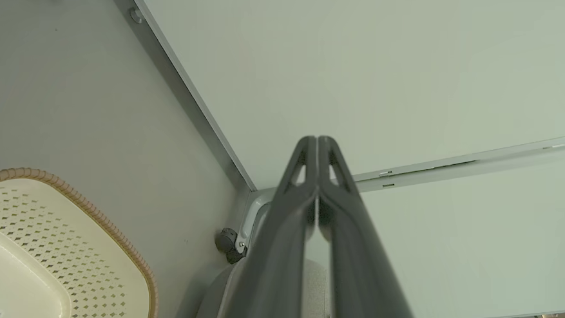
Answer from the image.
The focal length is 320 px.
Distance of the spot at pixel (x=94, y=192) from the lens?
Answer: 588 mm
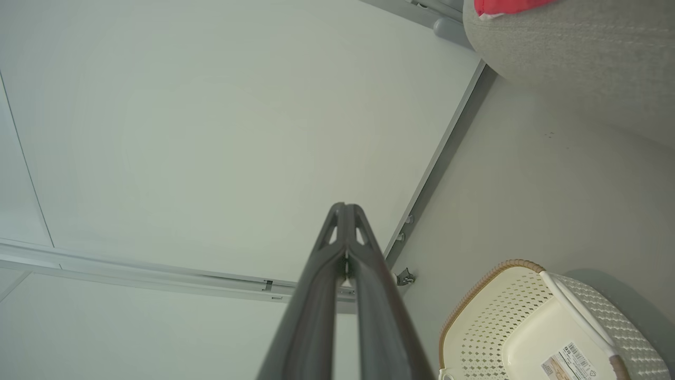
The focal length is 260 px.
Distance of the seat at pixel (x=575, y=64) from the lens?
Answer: 202 mm
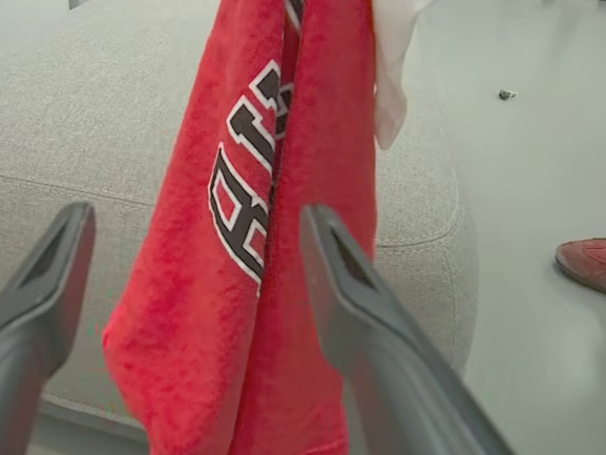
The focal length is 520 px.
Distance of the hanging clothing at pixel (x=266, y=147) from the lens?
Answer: 175 mm
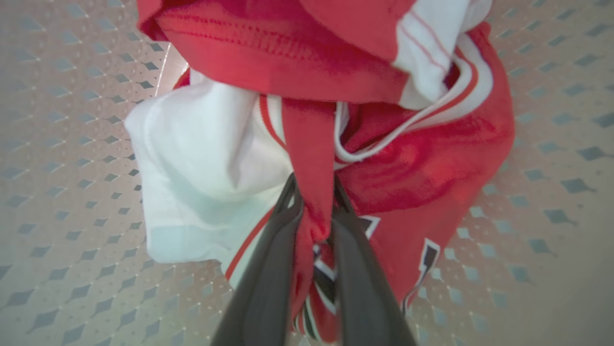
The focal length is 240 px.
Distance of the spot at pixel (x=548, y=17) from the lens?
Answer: 113 mm
